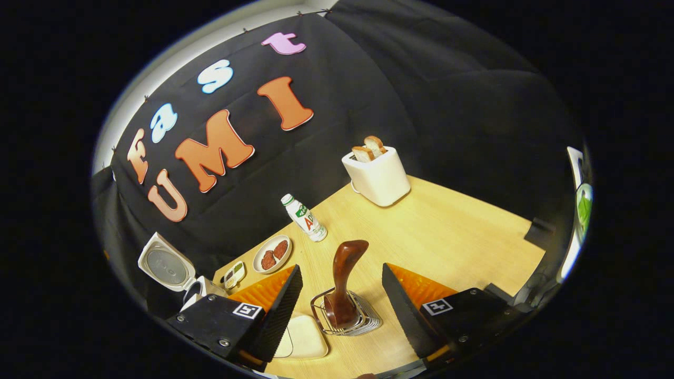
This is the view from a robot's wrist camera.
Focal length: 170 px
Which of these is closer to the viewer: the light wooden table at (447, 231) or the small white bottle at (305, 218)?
the light wooden table
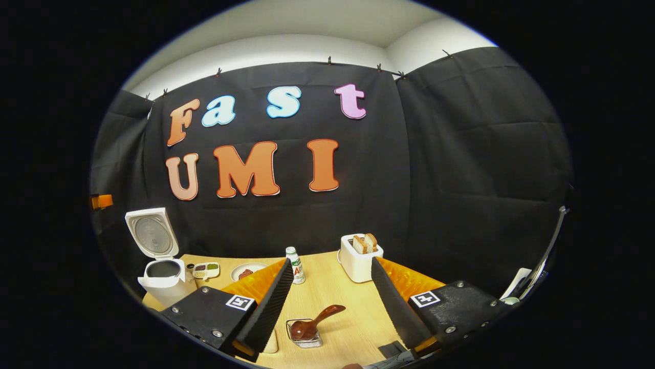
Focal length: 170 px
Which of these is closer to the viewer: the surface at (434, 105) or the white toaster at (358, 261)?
the white toaster at (358, 261)
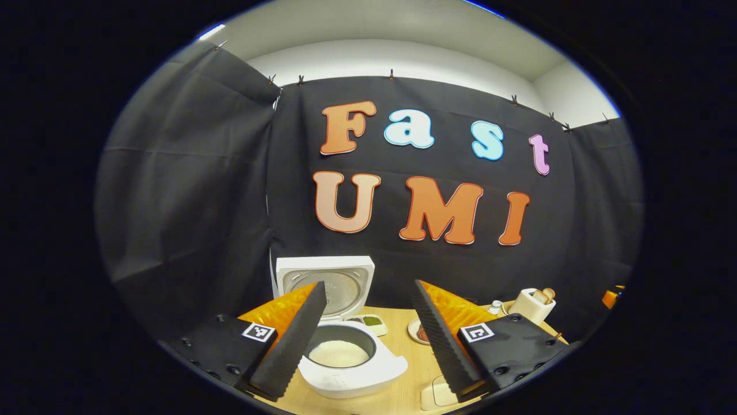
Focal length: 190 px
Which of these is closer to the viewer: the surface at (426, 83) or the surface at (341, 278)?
the surface at (341, 278)
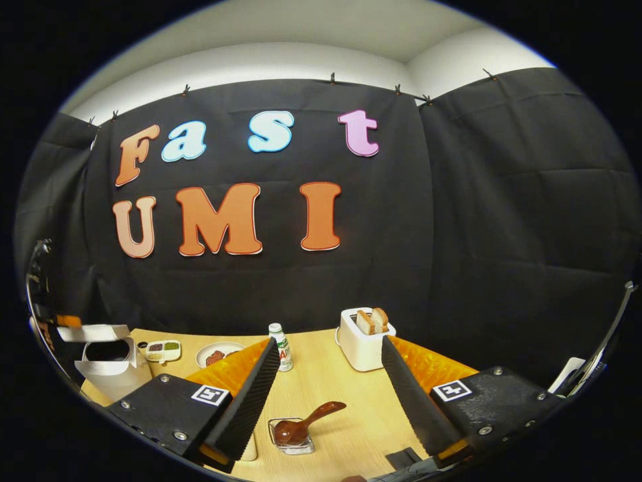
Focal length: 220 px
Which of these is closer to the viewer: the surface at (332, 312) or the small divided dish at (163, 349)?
the small divided dish at (163, 349)
